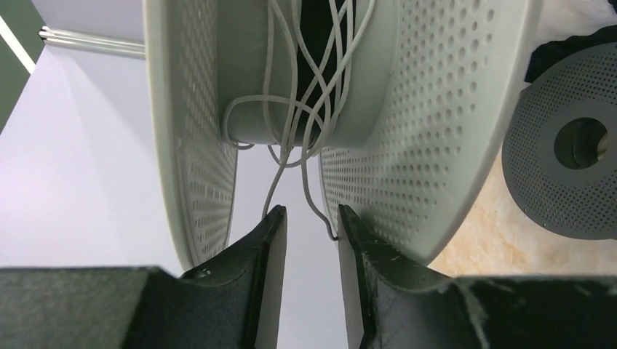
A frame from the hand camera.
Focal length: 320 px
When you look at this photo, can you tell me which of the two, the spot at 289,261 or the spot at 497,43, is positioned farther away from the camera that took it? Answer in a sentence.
The spot at 289,261 is the farther one.
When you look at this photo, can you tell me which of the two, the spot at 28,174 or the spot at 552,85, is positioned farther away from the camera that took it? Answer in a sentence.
The spot at 28,174 is the farther one.
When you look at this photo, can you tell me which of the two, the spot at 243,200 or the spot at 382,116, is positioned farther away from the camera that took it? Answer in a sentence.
The spot at 243,200 is the farther one.
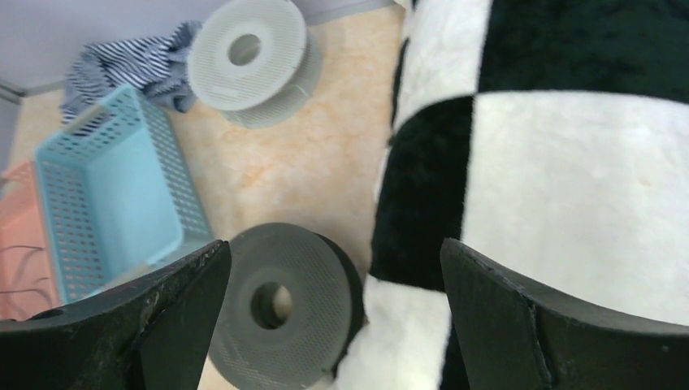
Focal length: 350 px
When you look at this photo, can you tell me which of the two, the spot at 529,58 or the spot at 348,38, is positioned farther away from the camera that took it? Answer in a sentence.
The spot at 348,38 is the farther one.
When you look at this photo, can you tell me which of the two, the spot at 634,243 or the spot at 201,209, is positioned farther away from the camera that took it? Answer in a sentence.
The spot at 201,209 is the farther one.
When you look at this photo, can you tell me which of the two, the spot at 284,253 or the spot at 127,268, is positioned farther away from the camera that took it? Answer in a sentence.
The spot at 127,268 is the farther one.
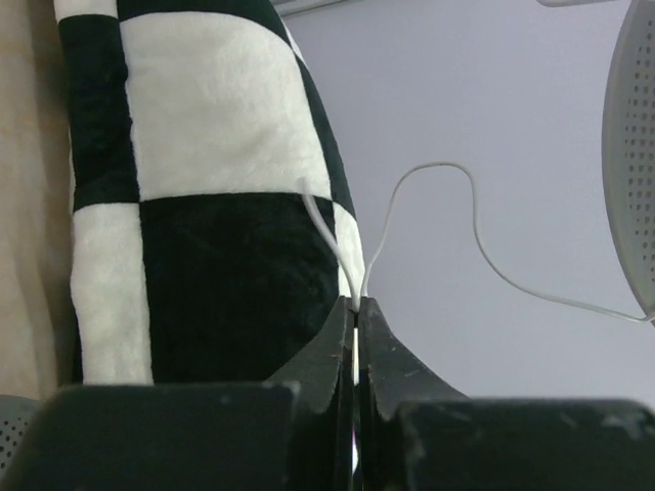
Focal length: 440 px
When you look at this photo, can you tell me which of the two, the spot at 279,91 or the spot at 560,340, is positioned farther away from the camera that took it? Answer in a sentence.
The spot at 560,340 is the farther one.
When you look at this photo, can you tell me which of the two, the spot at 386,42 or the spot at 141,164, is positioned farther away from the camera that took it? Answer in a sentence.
The spot at 386,42 is the farther one.
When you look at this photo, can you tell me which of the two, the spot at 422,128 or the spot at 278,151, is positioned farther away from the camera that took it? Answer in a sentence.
The spot at 422,128 is the farther one.
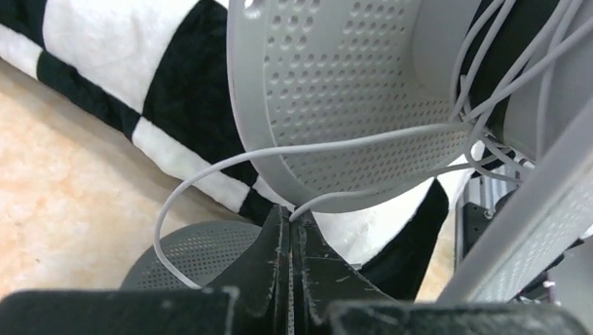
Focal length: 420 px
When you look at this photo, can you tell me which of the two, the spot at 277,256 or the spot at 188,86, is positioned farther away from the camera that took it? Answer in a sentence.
The spot at 188,86 is the farther one.
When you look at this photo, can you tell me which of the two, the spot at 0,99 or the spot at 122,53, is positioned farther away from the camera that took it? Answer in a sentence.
The spot at 0,99 is the farther one.
